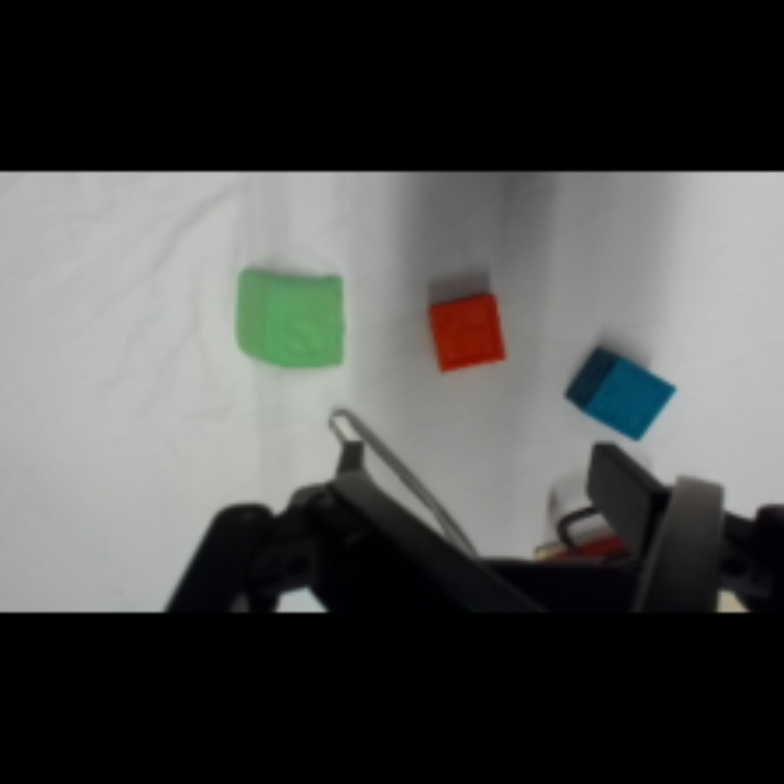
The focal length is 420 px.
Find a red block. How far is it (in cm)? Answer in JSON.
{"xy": [467, 334], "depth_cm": 36.1}
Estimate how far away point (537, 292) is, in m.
0.398
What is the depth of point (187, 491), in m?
0.468
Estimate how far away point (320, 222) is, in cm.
39.2
